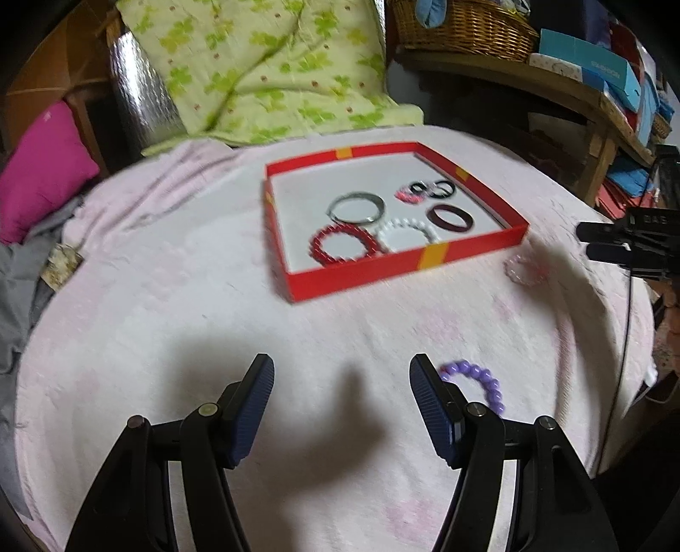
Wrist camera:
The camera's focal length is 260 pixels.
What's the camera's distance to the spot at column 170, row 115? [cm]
approx. 62.0cm
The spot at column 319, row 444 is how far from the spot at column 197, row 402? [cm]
approx. 9.8cm
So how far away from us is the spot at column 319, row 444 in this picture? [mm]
approx. 145mm
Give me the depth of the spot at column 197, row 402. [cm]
approx. 16.5cm
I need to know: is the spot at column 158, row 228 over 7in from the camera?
yes
